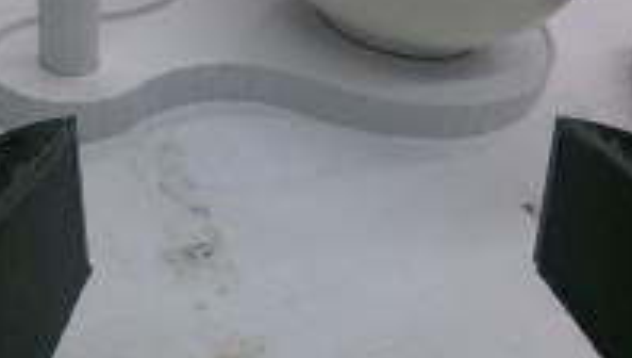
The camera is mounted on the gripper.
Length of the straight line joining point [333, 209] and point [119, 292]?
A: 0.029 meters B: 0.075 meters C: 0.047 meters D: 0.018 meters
B
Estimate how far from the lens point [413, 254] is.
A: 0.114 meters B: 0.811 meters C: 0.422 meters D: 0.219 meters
D
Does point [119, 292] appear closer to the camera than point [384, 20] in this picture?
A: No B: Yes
B
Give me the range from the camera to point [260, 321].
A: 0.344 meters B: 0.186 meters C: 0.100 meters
B
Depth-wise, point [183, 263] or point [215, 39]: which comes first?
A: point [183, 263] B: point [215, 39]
A
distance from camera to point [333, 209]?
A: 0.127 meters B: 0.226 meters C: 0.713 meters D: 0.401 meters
B
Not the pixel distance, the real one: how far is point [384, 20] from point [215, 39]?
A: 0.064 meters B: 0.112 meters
A
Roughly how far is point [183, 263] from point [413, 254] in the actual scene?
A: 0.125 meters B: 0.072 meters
B
